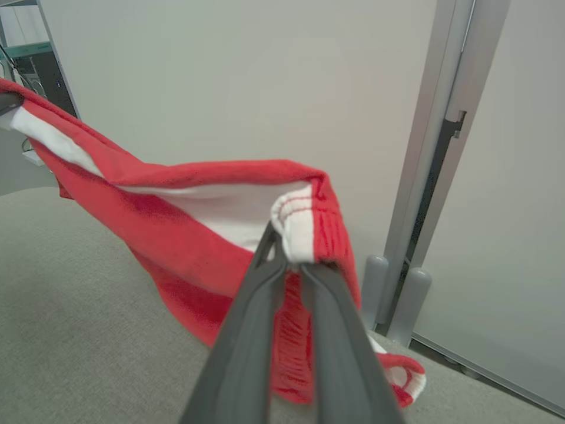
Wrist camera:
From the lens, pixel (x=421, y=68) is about 333 mm away.
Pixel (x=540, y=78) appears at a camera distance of 279 mm.
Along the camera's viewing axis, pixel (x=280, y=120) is 470 mm out.
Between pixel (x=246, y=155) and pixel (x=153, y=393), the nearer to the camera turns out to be pixel (x=153, y=393).
